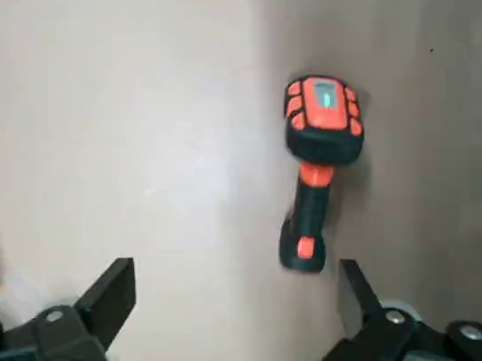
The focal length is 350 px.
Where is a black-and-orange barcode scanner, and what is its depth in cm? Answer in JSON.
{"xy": [323, 131], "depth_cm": 29.0}
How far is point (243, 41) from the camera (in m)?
0.356
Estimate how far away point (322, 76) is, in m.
0.355
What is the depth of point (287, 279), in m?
0.442
